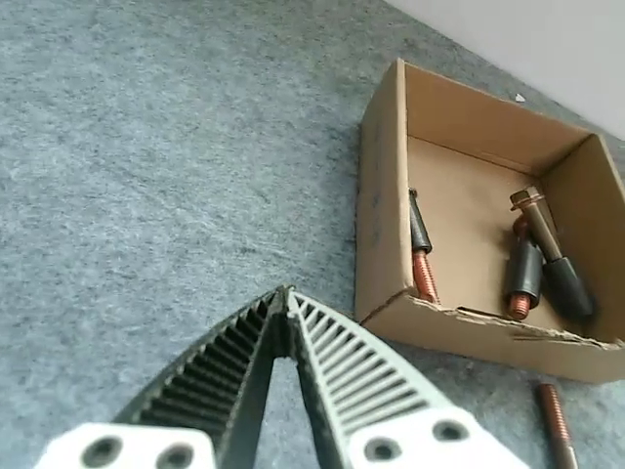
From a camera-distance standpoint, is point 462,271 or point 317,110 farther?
point 317,110

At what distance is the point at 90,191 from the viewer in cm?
20.7

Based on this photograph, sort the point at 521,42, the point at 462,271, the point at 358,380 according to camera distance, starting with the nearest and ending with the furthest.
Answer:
the point at 358,380 < the point at 462,271 < the point at 521,42

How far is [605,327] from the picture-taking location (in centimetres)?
24.8

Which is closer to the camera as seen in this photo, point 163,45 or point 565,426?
point 565,426

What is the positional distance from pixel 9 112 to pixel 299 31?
0.665 feet

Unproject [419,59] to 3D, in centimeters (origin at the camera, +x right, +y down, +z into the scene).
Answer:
(8.8, -14.5, 36.7)

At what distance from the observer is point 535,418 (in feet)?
0.724

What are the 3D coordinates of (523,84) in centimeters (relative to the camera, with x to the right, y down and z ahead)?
(19.2, -13.6, 40.3)

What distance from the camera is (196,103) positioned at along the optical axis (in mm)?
259

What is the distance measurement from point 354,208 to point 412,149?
0.072 metres

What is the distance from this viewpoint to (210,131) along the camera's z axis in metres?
0.251

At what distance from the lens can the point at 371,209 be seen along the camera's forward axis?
23.0 cm

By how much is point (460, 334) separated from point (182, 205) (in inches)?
5.71

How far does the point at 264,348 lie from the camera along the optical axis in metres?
0.108

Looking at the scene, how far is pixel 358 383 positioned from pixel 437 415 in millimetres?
18

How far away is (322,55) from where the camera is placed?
32.5 centimetres

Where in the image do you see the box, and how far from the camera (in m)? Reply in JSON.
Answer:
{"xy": [381, 195], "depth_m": 0.220}
